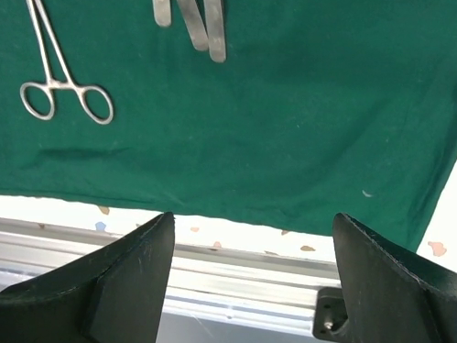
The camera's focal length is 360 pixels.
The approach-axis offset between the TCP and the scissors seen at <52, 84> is 0.127 m.
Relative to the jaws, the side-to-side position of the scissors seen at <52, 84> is 0.141 m left.
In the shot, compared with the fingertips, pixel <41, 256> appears lower.
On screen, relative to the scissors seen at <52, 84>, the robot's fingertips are lower.
